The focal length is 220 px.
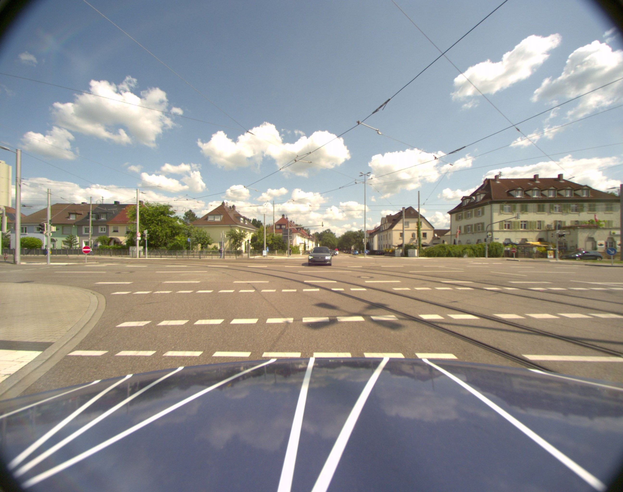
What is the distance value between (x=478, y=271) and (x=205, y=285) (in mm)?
14903

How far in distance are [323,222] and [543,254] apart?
3563cm

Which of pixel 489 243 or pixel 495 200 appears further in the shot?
pixel 495 200

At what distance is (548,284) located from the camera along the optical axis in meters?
8.90

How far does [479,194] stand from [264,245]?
146ft

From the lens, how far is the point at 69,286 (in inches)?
365

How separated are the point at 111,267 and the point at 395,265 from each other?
21.0 meters

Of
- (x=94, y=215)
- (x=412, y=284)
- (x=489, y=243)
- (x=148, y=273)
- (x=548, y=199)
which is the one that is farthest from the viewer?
(x=94, y=215)

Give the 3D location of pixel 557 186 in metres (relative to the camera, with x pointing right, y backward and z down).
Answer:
(47.94, -42.86, -12.07)

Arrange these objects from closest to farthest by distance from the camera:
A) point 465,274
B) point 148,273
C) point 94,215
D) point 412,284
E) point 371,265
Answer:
1. point 412,284
2. point 465,274
3. point 148,273
4. point 371,265
5. point 94,215

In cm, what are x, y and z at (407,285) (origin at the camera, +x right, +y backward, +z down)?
(380, -882, 148)

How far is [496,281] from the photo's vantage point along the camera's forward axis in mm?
9662

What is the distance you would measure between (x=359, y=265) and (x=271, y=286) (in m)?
10.2

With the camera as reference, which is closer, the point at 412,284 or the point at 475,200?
the point at 412,284

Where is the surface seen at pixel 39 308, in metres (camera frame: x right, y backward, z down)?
(-7.47, -5.98, 1.63)

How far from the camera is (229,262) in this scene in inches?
820

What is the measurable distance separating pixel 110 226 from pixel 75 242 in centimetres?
579

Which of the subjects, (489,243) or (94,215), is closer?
(489,243)

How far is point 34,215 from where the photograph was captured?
45.6 meters

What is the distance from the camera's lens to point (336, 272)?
42.4 ft

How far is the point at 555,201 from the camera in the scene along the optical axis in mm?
39065

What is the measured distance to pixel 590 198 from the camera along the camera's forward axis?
38.8m

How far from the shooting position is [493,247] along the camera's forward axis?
35588mm
